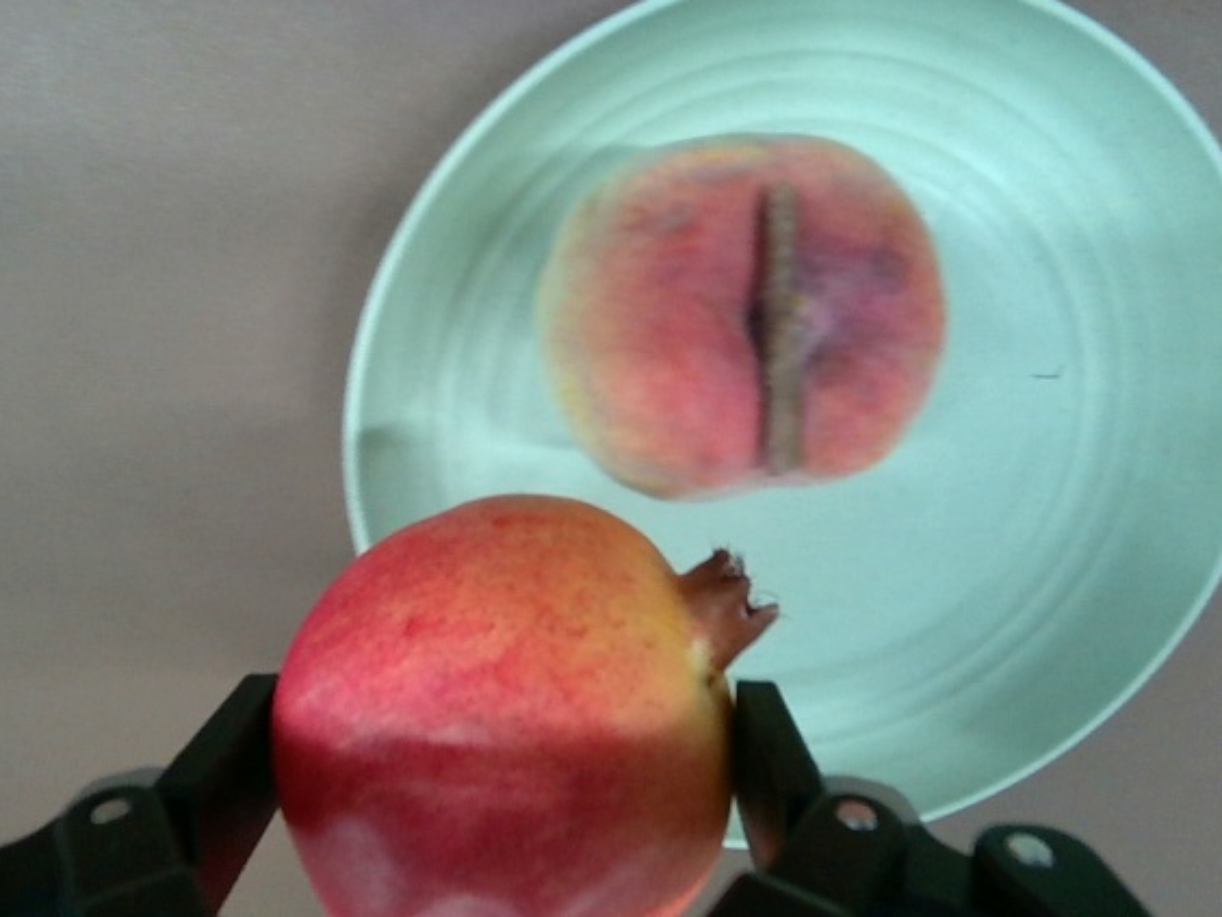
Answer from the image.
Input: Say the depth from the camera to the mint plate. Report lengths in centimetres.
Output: 23.3 cm
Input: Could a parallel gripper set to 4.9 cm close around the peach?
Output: no
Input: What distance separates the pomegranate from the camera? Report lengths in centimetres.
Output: 12.0 cm
